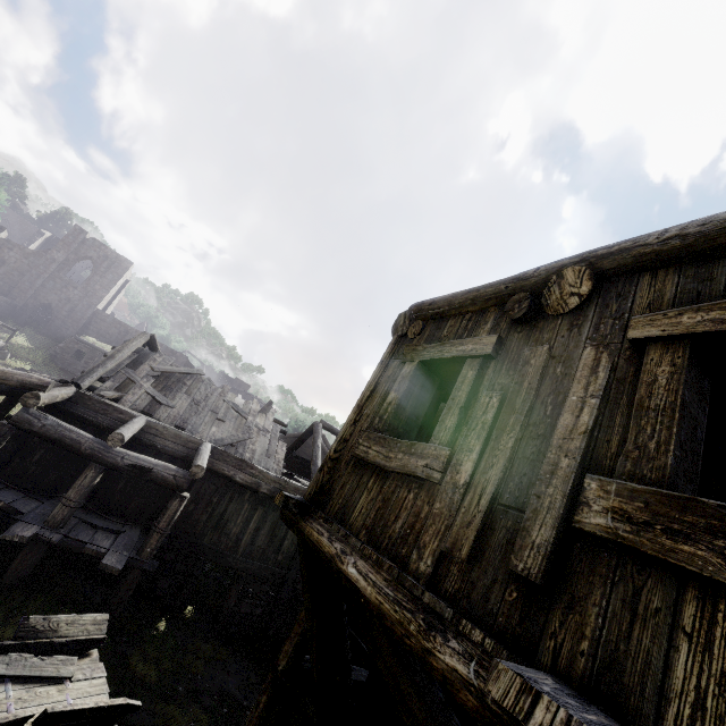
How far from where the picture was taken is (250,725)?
591cm

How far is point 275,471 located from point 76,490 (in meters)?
6.41

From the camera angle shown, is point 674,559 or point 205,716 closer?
point 674,559

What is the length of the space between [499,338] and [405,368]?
3.96 feet

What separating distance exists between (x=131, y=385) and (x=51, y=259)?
32624mm

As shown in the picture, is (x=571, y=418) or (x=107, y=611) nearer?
(x=571, y=418)

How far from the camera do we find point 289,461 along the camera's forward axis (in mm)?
21156

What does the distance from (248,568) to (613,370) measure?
1371 centimetres

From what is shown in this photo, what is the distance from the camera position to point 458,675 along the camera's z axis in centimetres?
185

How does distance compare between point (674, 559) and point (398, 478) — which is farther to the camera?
point (398, 478)

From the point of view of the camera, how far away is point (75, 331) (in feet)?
119

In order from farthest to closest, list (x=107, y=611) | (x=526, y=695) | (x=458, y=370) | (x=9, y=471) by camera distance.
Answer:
(x=9, y=471) > (x=107, y=611) > (x=458, y=370) > (x=526, y=695)

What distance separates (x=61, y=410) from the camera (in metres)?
11.2

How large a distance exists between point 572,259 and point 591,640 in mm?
2694

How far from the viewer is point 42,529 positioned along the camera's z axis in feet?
28.9

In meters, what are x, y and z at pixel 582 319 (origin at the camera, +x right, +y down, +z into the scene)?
(1.66, -0.33, 2.75)

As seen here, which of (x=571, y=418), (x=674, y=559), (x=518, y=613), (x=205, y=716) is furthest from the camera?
(x=205, y=716)

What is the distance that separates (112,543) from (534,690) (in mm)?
11680

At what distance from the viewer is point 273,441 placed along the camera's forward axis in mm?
15883

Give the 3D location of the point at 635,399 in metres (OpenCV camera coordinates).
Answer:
(1.56, 0.21, 2.08)

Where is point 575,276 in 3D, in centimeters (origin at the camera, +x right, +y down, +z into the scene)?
(172, -70, 294)

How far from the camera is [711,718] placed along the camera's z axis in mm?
1287

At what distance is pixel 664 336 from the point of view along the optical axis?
2.11 meters
